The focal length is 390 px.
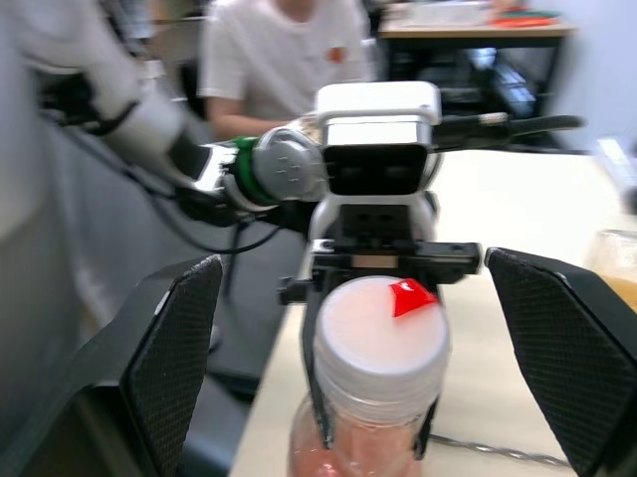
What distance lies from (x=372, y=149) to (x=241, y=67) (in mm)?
939

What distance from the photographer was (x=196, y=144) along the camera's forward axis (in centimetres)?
35.1

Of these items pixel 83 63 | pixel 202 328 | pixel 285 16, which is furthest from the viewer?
pixel 285 16

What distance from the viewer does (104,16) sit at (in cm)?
25.9

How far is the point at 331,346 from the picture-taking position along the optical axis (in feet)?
0.357

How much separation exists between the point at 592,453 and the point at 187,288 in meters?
0.078

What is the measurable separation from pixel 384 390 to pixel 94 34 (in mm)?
276

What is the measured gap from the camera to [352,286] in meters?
0.133

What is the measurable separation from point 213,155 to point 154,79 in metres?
0.078

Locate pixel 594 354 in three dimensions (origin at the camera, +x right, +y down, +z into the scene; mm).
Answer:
(46, 20, 64)

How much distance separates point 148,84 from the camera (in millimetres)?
300

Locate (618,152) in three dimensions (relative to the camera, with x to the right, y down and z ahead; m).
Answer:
(0.443, -0.119, 0.571)

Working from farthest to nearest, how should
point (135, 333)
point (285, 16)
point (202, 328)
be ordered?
1. point (285, 16)
2. point (202, 328)
3. point (135, 333)

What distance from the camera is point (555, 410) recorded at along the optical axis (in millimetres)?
75

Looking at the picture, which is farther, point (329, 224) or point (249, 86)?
point (249, 86)

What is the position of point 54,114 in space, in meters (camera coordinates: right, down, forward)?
(-0.181, -0.081, 0.266)

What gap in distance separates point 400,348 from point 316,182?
0.713ft

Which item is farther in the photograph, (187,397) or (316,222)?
(316,222)

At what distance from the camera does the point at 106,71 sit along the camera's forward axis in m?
0.261

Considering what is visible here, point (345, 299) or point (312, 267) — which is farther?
point (312, 267)

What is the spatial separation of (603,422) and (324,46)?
3.535ft

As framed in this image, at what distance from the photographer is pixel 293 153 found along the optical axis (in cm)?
30.1

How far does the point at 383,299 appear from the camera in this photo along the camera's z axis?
0.124m
